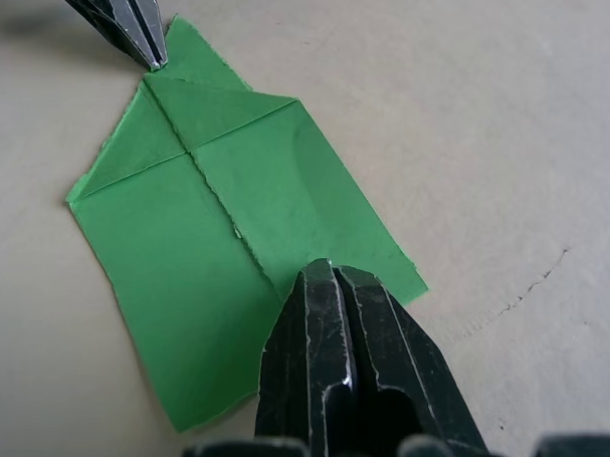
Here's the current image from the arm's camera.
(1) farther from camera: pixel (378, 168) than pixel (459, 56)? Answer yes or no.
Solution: no
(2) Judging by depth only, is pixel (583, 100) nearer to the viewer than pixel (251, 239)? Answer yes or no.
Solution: no
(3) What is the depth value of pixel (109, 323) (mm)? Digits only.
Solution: 100
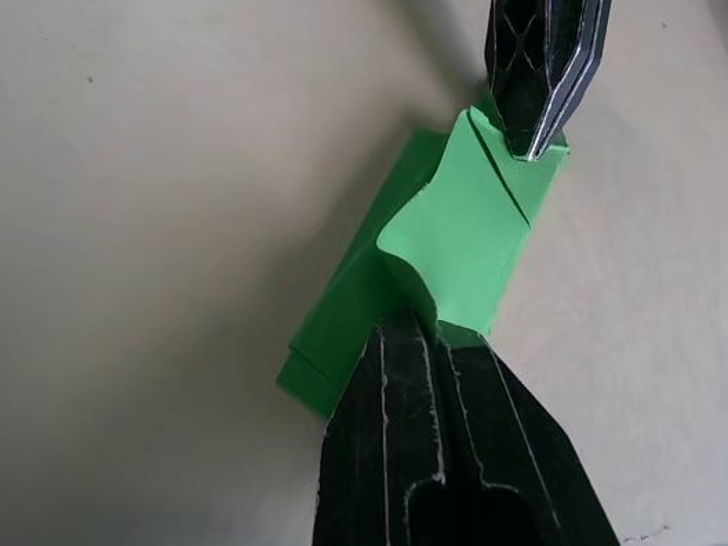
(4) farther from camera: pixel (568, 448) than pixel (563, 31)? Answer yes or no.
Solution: no
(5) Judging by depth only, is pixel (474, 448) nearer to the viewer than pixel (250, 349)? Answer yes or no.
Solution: yes
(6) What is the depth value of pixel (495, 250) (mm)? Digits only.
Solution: 129
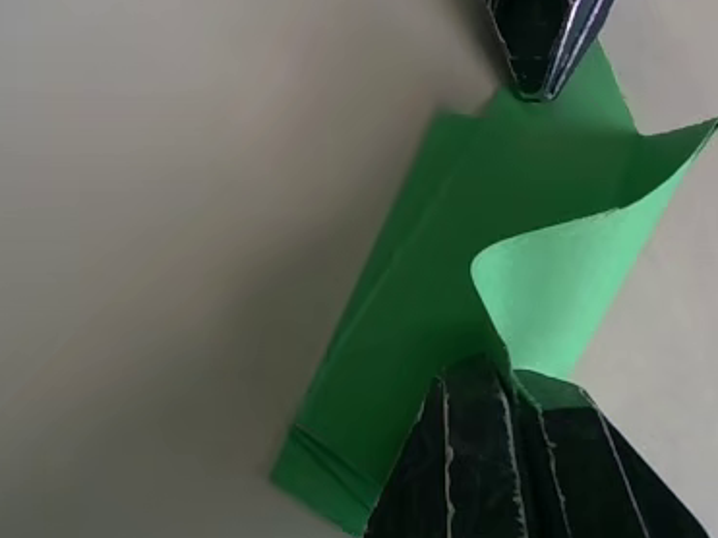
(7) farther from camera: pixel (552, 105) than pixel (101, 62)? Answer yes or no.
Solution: yes
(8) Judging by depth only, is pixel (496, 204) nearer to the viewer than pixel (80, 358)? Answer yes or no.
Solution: no
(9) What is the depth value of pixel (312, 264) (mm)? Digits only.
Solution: 107
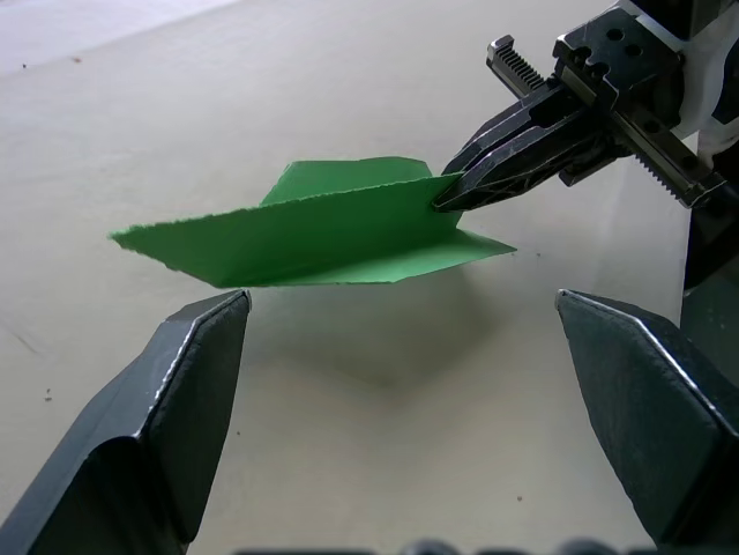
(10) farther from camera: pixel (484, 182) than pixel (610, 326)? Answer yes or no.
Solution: yes
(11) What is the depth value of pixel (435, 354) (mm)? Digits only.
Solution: 188
